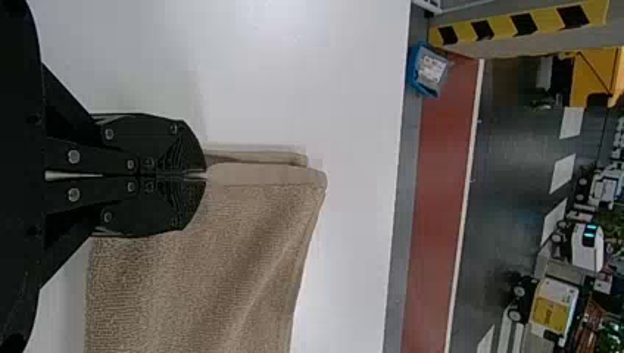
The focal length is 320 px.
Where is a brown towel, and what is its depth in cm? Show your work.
Location: (193, 289)
Edges: (91, 252), (305, 252)
Apparent size = 305 - 91 = 214 px
Actual size ≈ 16.6 cm
Depth = focal length * actual size / apparent size = 320 * 16.6 / 214 = 24.8 cm
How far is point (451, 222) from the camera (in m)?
2.67
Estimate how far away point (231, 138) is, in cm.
23.6
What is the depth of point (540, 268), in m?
5.40
